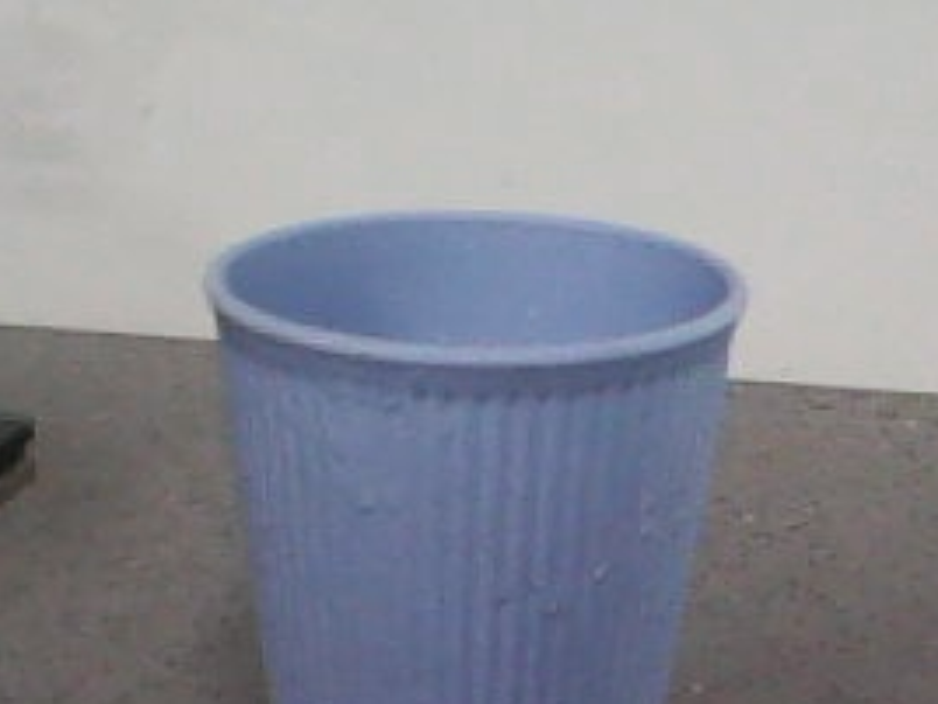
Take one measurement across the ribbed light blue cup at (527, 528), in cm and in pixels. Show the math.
Actual span ≈ 6.9 cm
Edge pixels: (254, 570), (704, 501)
Span in the image = √((704 − 254)² + (570 − 501)²) = 455 px
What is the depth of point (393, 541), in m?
0.239
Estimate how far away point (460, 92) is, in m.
0.538
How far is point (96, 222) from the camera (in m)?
0.576
